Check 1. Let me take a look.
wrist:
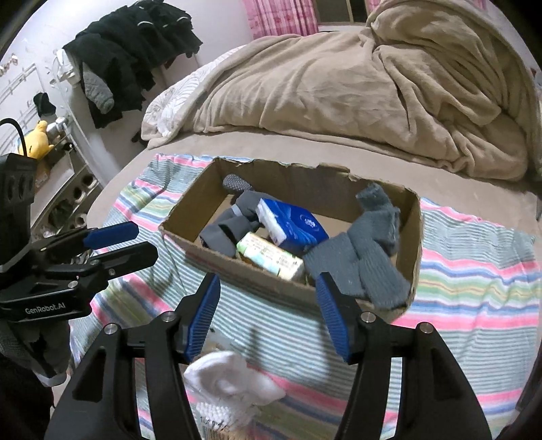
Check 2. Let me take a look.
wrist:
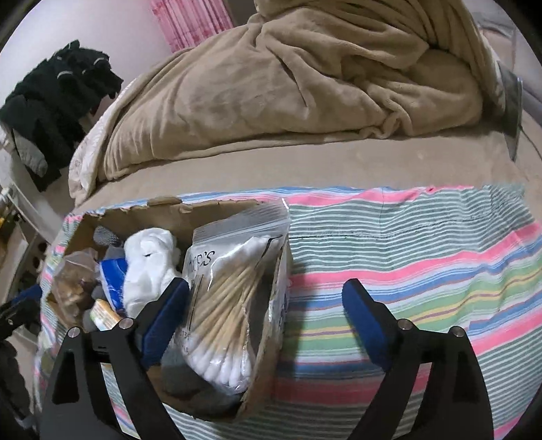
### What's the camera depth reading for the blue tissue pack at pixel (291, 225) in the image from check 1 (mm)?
195 mm

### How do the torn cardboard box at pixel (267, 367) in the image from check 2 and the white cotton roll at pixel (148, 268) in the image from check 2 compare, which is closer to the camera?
The torn cardboard box

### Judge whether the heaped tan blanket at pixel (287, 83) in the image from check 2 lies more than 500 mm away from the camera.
No

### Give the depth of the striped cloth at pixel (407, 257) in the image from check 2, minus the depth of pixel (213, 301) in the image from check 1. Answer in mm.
37 mm

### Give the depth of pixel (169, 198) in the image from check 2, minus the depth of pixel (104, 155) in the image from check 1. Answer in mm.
-1103 mm

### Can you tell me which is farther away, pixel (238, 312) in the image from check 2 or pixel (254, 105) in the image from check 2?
Pixel (254, 105) in the image from check 2

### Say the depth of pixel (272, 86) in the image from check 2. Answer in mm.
268 mm

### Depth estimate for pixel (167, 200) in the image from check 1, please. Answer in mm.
362 mm

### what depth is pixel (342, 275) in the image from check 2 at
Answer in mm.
142 mm

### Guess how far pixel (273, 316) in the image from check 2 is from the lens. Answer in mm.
92 mm

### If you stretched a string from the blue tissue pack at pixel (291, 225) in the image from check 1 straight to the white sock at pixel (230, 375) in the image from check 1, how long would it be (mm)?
143 mm

